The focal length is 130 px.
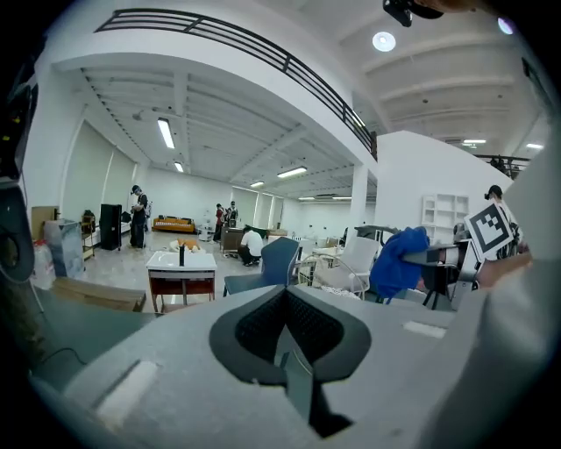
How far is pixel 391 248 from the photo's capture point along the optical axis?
0.188 meters

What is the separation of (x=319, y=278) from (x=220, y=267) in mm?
2242

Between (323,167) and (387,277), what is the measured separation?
3843 mm

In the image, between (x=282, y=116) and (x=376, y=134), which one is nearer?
(x=282, y=116)

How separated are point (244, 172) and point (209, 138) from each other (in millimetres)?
1680

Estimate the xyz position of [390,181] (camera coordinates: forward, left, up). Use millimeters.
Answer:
(2755, -2760, 1060)

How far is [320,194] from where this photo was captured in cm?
527.0

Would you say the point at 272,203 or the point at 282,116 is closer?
the point at 282,116

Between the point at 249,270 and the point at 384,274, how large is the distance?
9.676ft

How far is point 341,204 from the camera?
17.226 ft

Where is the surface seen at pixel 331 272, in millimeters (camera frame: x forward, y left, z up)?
(1467, -588, -590)

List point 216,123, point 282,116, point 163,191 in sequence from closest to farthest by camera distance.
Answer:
1. point 282,116
2. point 216,123
3. point 163,191

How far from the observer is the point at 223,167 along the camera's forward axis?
4411mm

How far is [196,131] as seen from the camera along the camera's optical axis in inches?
89.01

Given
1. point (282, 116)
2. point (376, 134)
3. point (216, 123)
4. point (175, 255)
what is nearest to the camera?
point (175, 255)

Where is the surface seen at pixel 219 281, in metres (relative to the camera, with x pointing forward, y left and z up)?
(2.142, 1.121, -1.050)

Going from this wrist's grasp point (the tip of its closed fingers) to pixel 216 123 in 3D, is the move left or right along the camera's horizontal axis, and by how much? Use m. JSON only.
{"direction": "left", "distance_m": 1.267}

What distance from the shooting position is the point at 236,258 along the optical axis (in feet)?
11.311

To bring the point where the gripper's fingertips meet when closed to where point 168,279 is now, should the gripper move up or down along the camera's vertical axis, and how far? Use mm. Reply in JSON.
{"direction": "down", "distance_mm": 575}

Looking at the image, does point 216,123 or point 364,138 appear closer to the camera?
point 216,123

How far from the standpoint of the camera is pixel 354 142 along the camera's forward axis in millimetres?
2127

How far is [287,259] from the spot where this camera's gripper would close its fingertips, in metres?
0.915

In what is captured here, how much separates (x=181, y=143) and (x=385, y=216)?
5.619m

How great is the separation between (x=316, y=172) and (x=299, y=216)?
2.367 metres

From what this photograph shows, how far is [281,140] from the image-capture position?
2.391m

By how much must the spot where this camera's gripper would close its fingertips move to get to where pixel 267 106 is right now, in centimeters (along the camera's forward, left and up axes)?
(149.4, 22.2, 178.8)

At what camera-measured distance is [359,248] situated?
1415 mm
